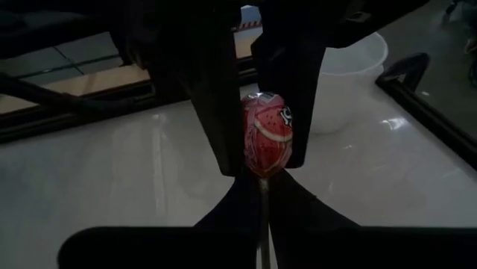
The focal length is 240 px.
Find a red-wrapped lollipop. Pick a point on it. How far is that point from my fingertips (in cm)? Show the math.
Where the fingertips would meet: pixel (264, 177), depth ≈ 10.9 cm
Red-wrapped lollipop: pixel (266, 134), depth ≈ 9.1 cm
Ahead = object depth − fingertip depth = 9.1 − 10.9 = -1.8 cm
Right of the fingertips ≈ -0.1 cm
Down from the fingertips ≈ -1.9 cm
Total distance = √(ahead² + right² + down²) = √((-1.8)² + (-0.1)² + (-1.9)²) = 2.6 cm
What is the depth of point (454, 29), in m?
2.16
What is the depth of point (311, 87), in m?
0.11
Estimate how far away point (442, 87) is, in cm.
166.0
